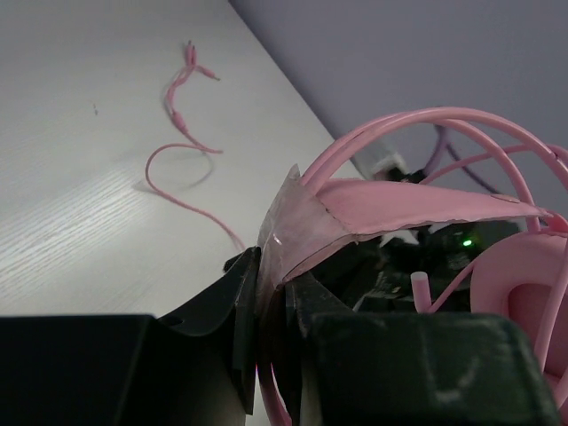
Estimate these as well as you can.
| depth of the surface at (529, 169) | 71.0 centimetres |
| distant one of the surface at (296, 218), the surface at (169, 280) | The surface at (169, 280) |
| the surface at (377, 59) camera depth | 71.9 centimetres |
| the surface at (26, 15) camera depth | 48.9 centimetres |
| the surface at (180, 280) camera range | 48.2 centimetres |
